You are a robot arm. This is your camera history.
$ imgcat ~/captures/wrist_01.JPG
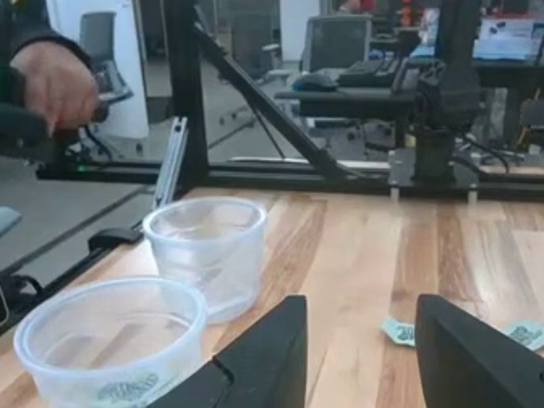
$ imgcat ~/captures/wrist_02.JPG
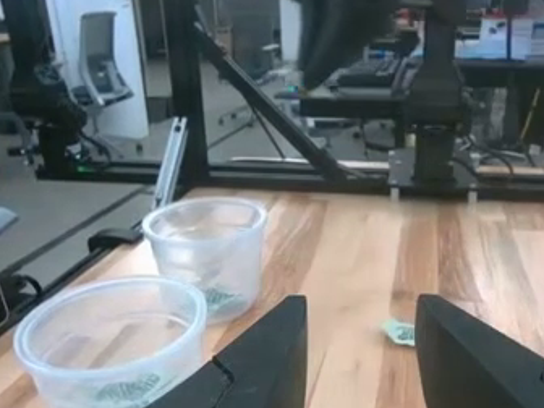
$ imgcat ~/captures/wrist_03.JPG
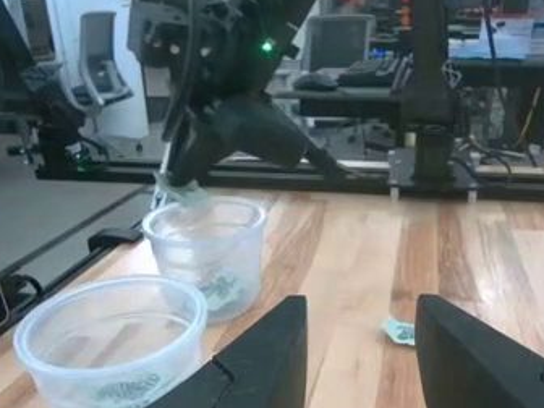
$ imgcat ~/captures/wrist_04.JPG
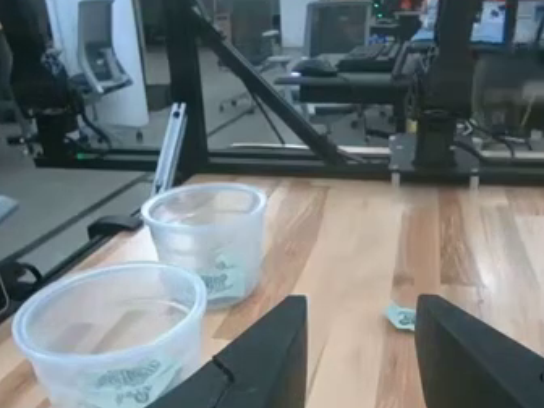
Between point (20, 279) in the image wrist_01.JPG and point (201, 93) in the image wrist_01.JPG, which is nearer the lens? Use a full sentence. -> The nearer to the camera, of point (201, 93) in the image wrist_01.JPG and point (20, 279) in the image wrist_01.JPG, is point (20, 279) in the image wrist_01.JPG.
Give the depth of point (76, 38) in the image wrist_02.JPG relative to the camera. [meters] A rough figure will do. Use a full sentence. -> Seen from the camera, point (76, 38) in the image wrist_02.JPG lies at a depth of 3.8 meters.
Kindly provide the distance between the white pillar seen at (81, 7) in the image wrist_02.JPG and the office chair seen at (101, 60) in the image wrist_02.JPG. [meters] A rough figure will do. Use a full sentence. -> The vector from the white pillar seen at (81, 7) in the image wrist_02.JPG to the office chair seen at (101, 60) in the image wrist_02.JPG has a length of 0.4 meters.
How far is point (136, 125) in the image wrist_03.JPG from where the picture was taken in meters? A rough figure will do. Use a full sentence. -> Point (136, 125) in the image wrist_03.JPG is at a depth of 4.1 meters.
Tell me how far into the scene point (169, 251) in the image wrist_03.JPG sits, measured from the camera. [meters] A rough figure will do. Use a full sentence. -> Looking through the camera, point (169, 251) in the image wrist_03.JPG is about 0.4 meters away.
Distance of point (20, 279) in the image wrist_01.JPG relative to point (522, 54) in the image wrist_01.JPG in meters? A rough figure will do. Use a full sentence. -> Going straight from point (522, 54) in the image wrist_01.JPG to point (20, 279) in the image wrist_01.JPG covers 1.2 meters.
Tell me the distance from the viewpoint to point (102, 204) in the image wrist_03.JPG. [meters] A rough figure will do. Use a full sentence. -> Point (102, 204) in the image wrist_03.JPG lies at roughly 3.2 meters from the camera.
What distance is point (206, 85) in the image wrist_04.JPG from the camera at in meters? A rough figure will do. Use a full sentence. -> Point (206, 85) in the image wrist_04.JPG appears at a camera distance of 0.9 meters.
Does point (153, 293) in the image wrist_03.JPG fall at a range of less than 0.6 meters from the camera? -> Yes.
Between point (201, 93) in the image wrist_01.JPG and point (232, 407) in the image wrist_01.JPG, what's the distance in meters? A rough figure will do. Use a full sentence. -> Measured point to point, point (201, 93) in the image wrist_01.JPG and point (232, 407) in the image wrist_01.JPG are 0.7 meters apart.
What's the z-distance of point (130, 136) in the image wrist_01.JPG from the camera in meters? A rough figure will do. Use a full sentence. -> From where the picture was taken, point (130, 136) in the image wrist_01.JPG is about 4.1 meters away.
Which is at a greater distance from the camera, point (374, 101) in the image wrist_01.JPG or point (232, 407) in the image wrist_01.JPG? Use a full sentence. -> Seen from the camera, of point (374, 101) in the image wrist_01.JPG and point (232, 407) in the image wrist_01.JPG the further one is point (374, 101) in the image wrist_01.JPG.
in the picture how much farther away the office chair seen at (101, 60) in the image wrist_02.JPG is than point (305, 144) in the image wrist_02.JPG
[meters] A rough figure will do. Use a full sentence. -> The additional distance from the camera to the office chair seen at (101, 60) in the image wrist_02.JPG, beyond point (305, 144) in the image wrist_02.JPG, is 3.1 meters.
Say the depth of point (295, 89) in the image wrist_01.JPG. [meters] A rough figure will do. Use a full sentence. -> From the lens, point (295, 89) in the image wrist_01.JPG is about 1.3 meters away.
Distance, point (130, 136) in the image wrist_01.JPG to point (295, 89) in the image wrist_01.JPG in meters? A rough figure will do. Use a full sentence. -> The 3D distance between point (130, 136) in the image wrist_01.JPG and point (295, 89) in the image wrist_01.JPG comes to 3.0 meters.
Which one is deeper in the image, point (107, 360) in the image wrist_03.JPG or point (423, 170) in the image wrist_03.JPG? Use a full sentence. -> For point (423, 170) in the image wrist_03.JPG versus point (107, 360) in the image wrist_03.JPG, the deeper object is point (423, 170) in the image wrist_03.JPG.
